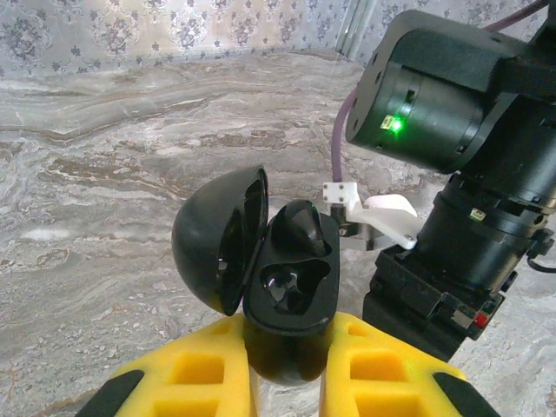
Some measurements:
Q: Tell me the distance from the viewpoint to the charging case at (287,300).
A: 2.9 in.
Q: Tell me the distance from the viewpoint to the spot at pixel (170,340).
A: 9.5 in.
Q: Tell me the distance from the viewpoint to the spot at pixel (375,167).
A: 18.4 in.
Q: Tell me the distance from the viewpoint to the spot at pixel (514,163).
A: 6.4 in.
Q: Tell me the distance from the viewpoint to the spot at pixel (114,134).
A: 15.0 in.
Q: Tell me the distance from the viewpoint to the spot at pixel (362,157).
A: 18.8 in.
